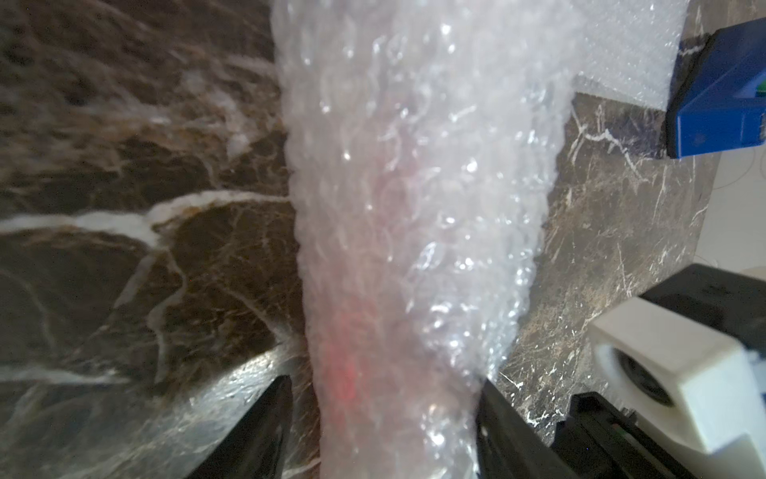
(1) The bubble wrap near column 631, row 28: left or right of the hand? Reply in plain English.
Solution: With respect to the fingers, the bubble wrap near column 631, row 28 is located on the right.
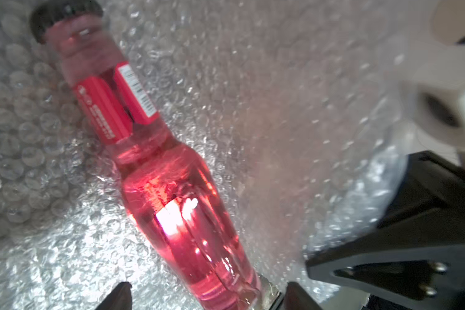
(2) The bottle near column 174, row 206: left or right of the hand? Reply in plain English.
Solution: With respect to the fingers, the bottle near column 174, row 206 is located on the left.
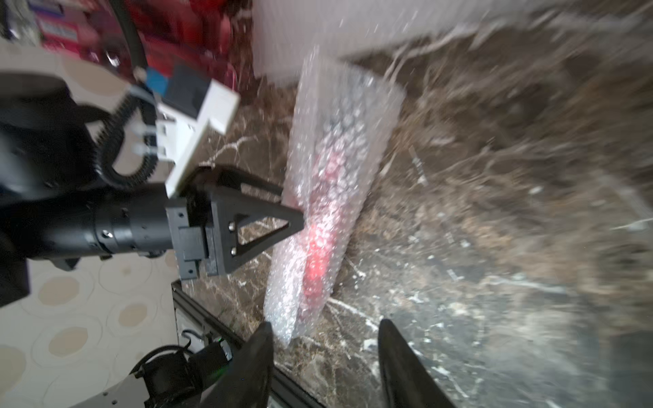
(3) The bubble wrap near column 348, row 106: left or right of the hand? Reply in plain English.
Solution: With respect to the fingers, the bubble wrap near column 348, row 106 is located on the right.
